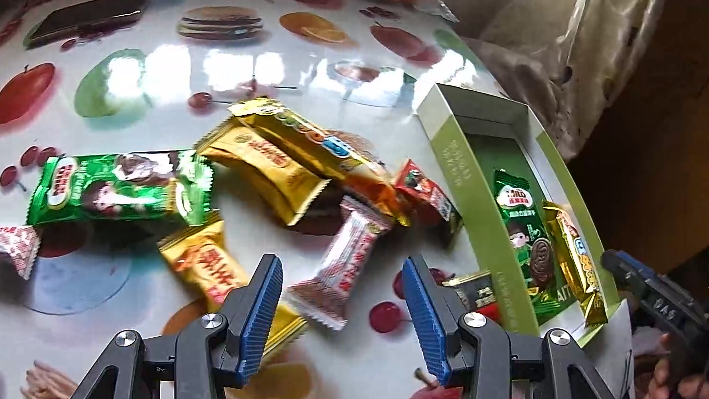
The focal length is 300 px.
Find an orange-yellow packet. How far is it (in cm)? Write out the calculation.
Pixel: (307, 143)
Endpoints: (315, 172), (336, 138)
Apparent span = sqrt((336 - 315)**2 + (172 - 138)**2) = 40 px
True span ~ 2.5 cm
Distance = focal length * true span / apparent span = 300 * 2.5 / 40 = 18.8 cm
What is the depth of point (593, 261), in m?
0.212
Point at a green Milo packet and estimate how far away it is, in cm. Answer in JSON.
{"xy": [149, 185], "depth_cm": 14.3}
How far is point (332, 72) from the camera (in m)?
0.267
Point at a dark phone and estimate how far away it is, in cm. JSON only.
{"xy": [109, 12], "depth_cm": 22.2}
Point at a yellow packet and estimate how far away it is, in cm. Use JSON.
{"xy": [193, 251], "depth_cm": 13.2}
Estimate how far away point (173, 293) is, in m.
0.131
